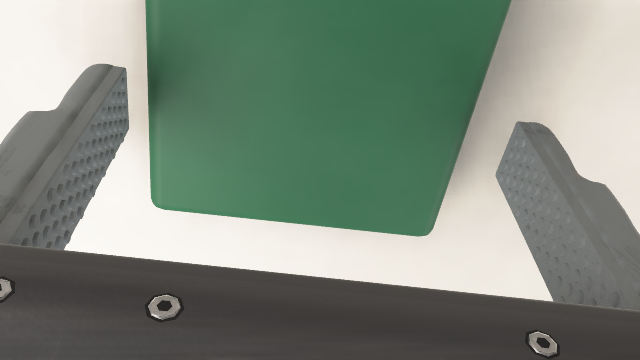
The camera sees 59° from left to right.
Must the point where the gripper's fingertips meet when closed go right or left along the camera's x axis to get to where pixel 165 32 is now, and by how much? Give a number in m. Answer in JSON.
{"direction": "left", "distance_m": 0.043}

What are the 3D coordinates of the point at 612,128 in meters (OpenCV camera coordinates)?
(0.109, -0.019, 0.209)

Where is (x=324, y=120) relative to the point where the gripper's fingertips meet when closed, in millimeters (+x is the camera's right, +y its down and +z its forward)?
(1, -2, 7)

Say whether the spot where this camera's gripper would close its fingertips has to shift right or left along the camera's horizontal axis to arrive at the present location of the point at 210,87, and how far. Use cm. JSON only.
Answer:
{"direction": "left", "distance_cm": 3.3}

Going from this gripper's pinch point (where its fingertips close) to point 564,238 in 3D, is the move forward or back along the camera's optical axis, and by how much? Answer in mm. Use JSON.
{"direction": "back", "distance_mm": 34}

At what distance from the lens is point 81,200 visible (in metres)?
0.126

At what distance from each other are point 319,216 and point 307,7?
0.072 m

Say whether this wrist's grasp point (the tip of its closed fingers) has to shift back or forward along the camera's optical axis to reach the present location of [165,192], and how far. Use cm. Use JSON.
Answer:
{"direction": "forward", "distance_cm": 2.2}

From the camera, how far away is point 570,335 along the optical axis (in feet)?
0.256

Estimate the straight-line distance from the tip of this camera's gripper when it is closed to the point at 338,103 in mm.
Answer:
9

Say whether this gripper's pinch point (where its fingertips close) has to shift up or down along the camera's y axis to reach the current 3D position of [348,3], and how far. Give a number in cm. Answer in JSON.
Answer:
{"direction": "up", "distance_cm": 3.1}

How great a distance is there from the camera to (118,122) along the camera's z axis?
0.149 meters

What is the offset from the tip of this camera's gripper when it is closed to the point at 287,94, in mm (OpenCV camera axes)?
(-10, -9, 2)

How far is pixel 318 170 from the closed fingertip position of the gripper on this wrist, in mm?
22

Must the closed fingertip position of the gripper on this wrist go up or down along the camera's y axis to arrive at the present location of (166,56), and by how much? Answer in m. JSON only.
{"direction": "up", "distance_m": 0.019}

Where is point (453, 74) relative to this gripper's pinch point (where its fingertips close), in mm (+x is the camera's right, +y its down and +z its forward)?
(38, -14, -1)

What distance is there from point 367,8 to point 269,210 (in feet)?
0.246

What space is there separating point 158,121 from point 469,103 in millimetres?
94

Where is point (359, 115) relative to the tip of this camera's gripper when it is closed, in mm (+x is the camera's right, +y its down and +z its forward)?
(11, -3, 6)

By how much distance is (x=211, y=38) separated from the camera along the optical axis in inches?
6.13
